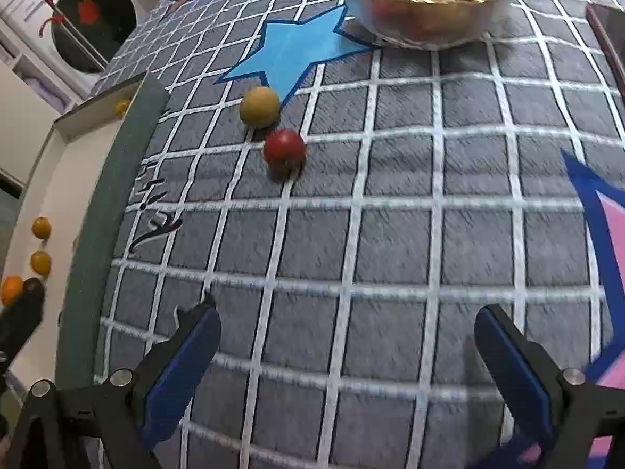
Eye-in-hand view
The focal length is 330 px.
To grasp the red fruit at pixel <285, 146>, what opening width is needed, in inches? 1 inch
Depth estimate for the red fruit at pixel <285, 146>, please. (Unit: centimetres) 17 centimetres
